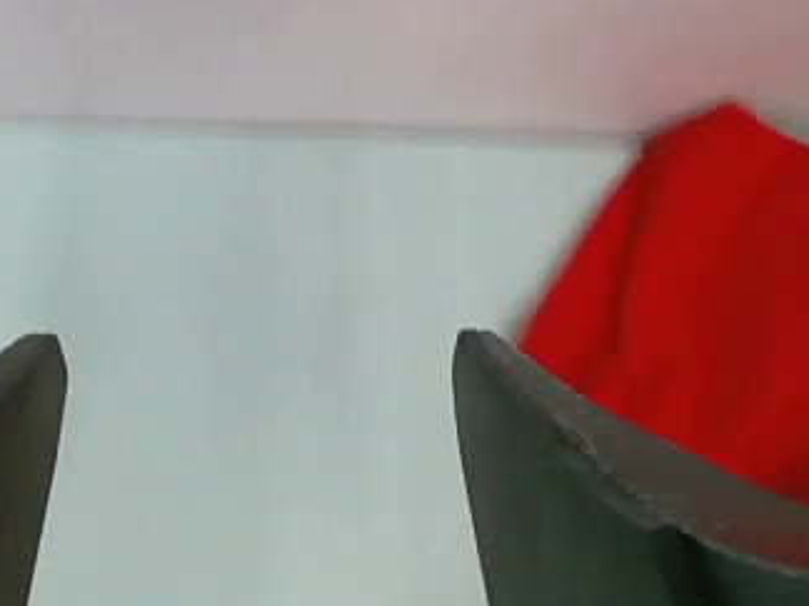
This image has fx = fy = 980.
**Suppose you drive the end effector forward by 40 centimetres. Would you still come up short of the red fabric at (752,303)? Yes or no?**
no

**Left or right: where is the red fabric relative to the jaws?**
right

